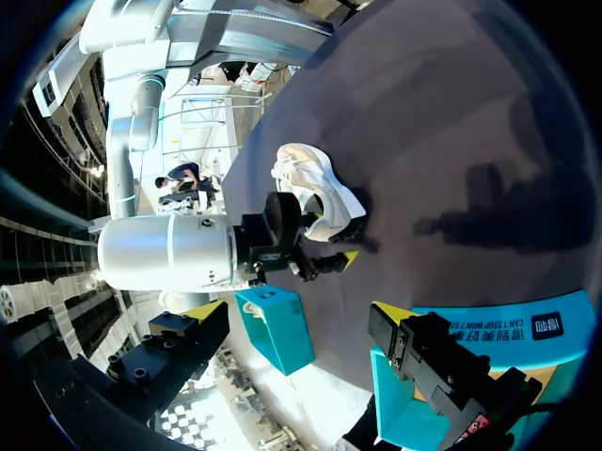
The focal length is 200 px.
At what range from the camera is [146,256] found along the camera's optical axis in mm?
176

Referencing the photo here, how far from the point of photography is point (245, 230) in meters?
0.257

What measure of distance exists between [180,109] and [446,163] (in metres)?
3.829

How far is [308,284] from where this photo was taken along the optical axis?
592mm

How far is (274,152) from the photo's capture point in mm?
616

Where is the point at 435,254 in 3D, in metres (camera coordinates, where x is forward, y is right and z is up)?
(0.270, 0.222, -0.040)

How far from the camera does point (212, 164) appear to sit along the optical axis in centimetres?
375.0

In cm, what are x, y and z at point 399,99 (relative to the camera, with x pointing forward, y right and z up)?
(25.6, 17.3, 22.6)

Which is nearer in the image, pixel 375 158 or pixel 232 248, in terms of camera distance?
pixel 232 248

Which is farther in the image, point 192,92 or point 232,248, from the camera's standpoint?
point 192,92

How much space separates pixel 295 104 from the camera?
0.478m

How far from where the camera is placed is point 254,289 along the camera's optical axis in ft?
2.655

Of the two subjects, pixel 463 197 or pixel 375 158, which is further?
pixel 375 158

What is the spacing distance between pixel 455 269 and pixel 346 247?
0.800 feet

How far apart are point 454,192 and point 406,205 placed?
91mm

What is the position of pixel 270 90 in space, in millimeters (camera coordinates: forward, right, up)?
(1891, -337, 1626)

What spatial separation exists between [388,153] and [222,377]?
10.953m

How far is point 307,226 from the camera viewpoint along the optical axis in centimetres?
36.8

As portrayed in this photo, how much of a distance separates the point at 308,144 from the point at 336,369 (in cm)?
70.6

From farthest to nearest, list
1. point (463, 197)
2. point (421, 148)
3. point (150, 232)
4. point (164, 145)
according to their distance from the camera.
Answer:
point (164, 145), point (421, 148), point (463, 197), point (150, 232)

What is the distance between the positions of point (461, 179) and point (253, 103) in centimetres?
274.3

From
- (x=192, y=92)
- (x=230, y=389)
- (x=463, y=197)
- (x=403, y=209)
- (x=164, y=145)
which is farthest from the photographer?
(x=230, y=389)

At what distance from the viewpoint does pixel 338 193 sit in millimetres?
378
